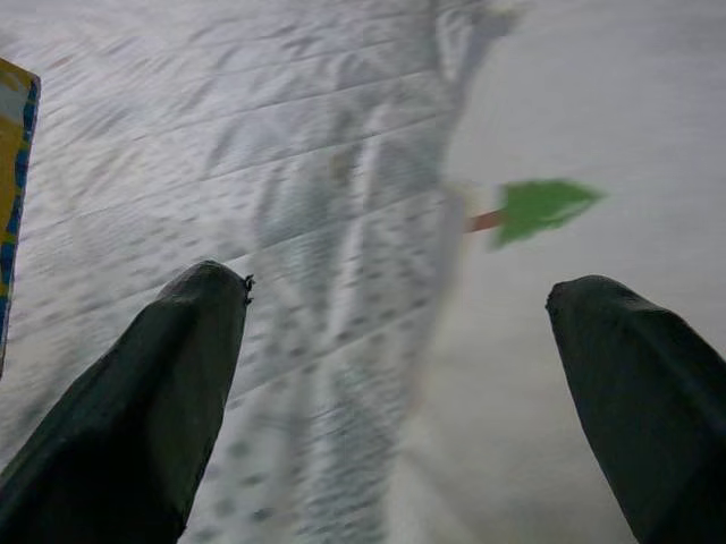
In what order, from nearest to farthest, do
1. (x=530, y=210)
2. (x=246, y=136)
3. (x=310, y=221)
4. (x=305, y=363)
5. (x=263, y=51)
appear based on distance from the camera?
(x=530, y=210), (x=305, y=363), (x=310, y=221), (x=246, y=136), (x=263, y=51)

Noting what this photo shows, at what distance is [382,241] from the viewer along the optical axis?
1.160 feet

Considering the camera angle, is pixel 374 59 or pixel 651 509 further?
pixel 374 59

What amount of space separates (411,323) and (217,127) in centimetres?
29.3

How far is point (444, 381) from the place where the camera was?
188 mm

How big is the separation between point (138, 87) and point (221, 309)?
1.714 ft

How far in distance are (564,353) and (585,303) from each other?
1.6 centimetres

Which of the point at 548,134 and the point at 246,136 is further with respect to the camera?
the point at 246,136

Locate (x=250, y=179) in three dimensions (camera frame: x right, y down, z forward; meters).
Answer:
(-0.096, -0.075, 0.396)

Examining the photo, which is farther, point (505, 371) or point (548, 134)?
point (548, 134)

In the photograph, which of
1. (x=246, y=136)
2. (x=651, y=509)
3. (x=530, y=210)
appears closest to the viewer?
(x=651, y=509)

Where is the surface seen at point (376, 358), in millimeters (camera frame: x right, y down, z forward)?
(8, 54, 275)

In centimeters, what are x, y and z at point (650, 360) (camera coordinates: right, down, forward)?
(4.2, 1.4, 6.8)

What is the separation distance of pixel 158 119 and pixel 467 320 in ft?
1.32

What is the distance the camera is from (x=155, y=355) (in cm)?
6.4

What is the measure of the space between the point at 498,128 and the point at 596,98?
5.3 centimetres

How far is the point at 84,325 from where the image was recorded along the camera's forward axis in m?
0.28

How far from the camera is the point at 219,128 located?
45.4 centimetres

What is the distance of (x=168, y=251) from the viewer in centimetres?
32.8

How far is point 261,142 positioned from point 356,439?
30.3 centimetres

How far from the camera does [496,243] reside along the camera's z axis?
0.669 feet

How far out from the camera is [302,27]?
0.67m

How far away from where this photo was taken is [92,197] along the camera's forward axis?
14.52 inches
